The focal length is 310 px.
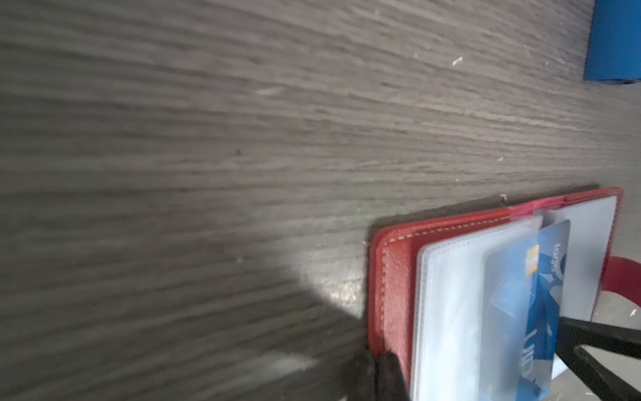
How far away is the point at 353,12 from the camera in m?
0.069

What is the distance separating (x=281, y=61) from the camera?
66mm

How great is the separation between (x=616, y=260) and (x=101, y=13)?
217 mm

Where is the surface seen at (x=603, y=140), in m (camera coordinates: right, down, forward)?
(0.139, -0.028, 0.131)

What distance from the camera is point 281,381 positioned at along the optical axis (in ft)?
0.275

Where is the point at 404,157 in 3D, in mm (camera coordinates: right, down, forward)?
(24, -11, 84)

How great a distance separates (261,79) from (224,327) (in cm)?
5.1

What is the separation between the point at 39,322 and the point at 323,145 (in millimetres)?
58

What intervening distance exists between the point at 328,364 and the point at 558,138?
0.121m

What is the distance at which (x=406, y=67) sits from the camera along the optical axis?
0.078 m

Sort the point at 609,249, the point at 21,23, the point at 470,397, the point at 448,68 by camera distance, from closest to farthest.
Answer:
the point at 21,23
the point at 448,68
the point at 470,397
the point at 609,249

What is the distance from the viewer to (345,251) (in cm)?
8.3

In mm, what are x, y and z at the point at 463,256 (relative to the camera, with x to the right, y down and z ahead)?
(45, 16, 90)

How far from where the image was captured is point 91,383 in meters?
0.066

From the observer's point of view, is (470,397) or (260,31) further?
(470,397)

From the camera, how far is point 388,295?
86 mm

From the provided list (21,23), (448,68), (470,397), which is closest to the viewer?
(21,23)

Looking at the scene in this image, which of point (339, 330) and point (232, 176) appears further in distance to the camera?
point (339, 330)

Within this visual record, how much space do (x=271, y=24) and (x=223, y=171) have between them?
2.9 cm

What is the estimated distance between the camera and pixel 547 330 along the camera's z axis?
0.119 meters

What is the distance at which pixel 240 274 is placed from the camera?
73 mm

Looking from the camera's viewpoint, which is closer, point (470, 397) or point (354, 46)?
point (354, 46)
